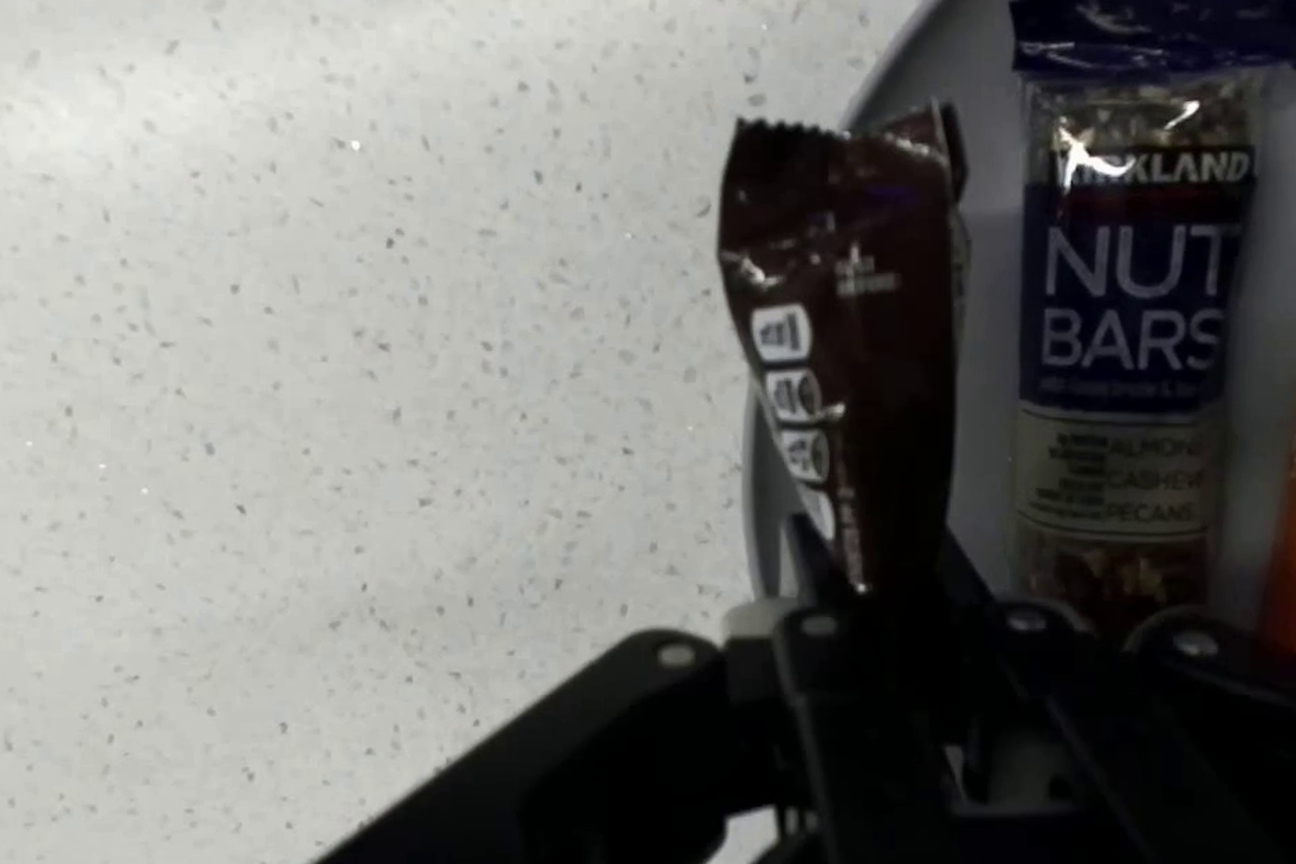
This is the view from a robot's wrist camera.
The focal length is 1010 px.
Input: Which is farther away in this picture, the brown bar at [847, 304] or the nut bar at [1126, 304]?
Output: The nut bar is further.
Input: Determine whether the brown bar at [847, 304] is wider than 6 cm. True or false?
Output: False
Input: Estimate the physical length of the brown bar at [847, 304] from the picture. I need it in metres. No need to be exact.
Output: Approximately 0.05 m.
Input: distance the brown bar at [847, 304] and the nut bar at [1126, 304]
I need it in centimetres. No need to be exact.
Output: My estimate is 7 cm.
